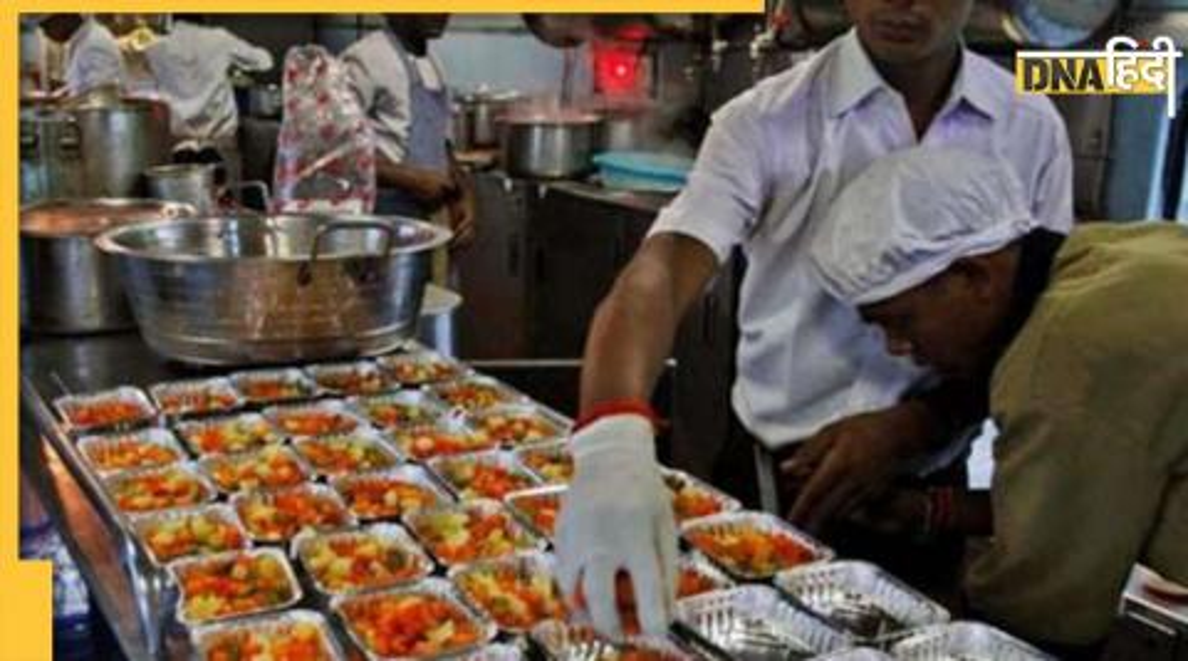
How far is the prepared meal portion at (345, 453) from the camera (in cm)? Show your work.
Edge pixels: (302, 459), (392, 449)
Physical size ≈ 13.4 cm
Size in pixels = √((392 − 302)² + (459 − 449)²) = 91 px
Focal length ≈ 1200 px
Depth = focal length × physical size / size in pixels = 1200 × 13.4 / 91 = 176.7 cm
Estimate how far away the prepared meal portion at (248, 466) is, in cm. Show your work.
Edge pixels: (207, 477), (300, 462)
Physical size ≈ 13.5 cm
Size in pixels = √((300 − 207)² + (477 − 462)²) = 94 px
Depth = focal length × physical size / size in pixels = 1200 × 13.5 / 94 = 172.3 cm
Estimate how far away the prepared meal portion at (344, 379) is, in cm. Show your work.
Edge pixels: (314, 382), (387, 376)
Physical size ≈ 12.9 cm
Size in pixels = √((387 − 314)² + (382 − 376)²) = 73 px
Depth = focal length × physical size / size in pixels = 1200 × 12.9 / 73 = 212.1 cm
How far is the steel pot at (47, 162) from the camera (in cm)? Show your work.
Edge pixels: (50, 107), (50, 199)
Physical size ≈ 23.1 cm
Size in pixels = 199 − 107 = 92 px
Depth = focal length × physical size / size in pixels = 1200 × 23.1 / 92 = 301.3 cm
